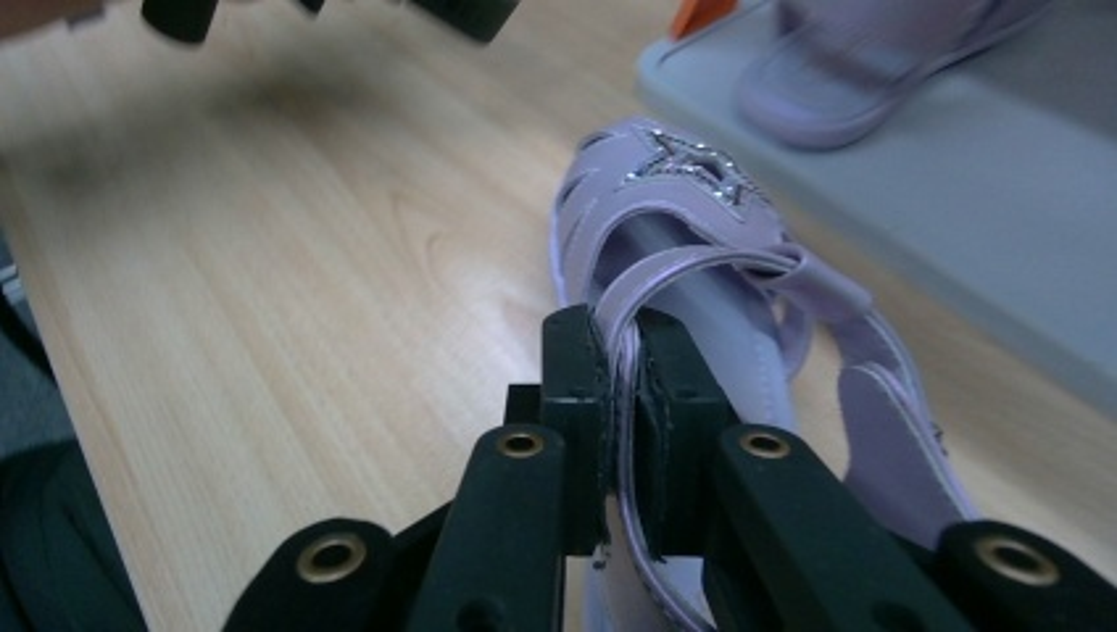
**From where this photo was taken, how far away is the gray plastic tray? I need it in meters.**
0.199 m

